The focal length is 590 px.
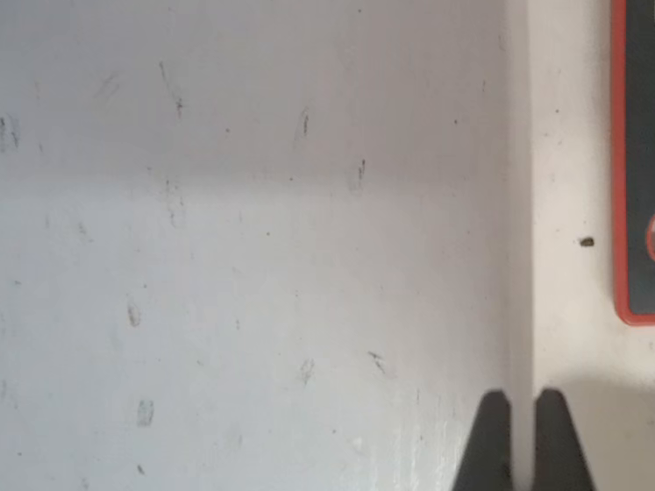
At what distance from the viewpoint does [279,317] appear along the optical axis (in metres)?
0.159

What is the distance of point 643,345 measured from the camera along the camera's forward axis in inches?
5.27

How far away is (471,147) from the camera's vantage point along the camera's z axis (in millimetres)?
142

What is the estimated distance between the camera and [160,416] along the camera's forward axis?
16.9 cm

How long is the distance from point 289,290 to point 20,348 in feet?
0.222

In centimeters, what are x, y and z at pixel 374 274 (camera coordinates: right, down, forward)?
(1.3, 0.6, 15.3)

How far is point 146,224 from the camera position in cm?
16.2

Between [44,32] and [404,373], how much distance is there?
0.119 m

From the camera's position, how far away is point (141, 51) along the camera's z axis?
15.5 cm

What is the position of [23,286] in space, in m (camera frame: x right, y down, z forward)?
(-0.072, 0.008, 0.170)

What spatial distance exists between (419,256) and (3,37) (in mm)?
114

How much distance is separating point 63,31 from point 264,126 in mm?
53

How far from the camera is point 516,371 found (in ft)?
0.481

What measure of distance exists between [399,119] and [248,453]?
0.289 feet

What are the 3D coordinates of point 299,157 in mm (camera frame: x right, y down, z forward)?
(-6, -21, 152)

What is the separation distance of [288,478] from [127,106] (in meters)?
0.096

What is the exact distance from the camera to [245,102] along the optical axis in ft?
0.500

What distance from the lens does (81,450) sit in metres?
0.173
